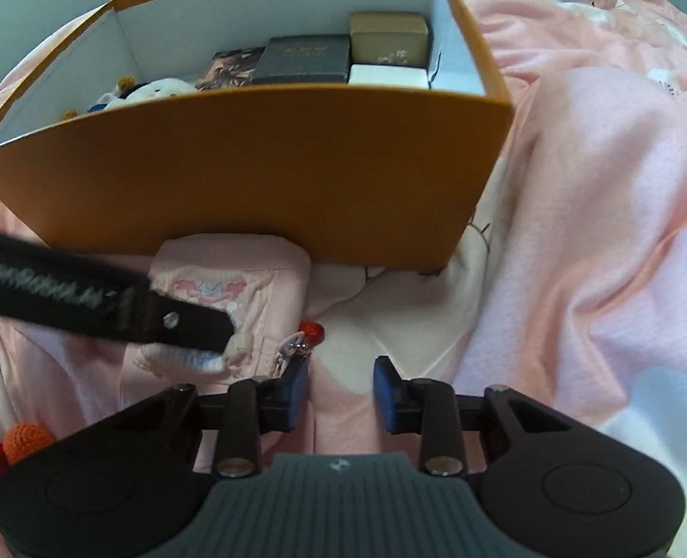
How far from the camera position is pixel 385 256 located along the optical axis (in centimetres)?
18.6

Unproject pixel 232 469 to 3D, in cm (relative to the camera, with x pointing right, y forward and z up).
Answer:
(-2.0, 5.5, -3.4)

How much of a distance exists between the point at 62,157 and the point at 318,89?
0.13m

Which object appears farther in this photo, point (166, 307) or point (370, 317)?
point (370, 317)

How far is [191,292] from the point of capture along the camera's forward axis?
0.516 feet

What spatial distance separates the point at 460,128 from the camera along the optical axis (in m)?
0.10

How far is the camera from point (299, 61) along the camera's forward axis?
0.24 m

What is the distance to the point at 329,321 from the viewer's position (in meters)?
0.20

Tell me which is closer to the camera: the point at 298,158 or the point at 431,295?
the point at 298,158

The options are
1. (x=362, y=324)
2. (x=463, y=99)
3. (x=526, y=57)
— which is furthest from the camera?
(x=526, y=57)

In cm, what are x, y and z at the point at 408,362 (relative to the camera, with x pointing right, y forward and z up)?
(3.5, 18.5, -4.4)

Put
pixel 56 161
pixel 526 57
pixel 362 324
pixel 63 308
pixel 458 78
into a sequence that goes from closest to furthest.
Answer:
pixel 63 308 < pixel 56 161 < pixel 458 78 < pixel 362 324 < pixel 526 57

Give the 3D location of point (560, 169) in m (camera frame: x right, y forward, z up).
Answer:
(0.092, 0.125, 0.046)

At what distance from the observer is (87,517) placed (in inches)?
1.36

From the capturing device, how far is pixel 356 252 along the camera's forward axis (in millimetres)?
185

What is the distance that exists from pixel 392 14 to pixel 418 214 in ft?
0.68

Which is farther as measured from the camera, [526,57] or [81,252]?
[526,57]

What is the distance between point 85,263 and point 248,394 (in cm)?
5.4

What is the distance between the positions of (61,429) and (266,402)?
174 millimetres

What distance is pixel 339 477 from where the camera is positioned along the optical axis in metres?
0.05

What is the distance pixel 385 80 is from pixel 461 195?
5.99 inches

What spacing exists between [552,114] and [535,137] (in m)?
0.02

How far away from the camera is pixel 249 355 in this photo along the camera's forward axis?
141 mm
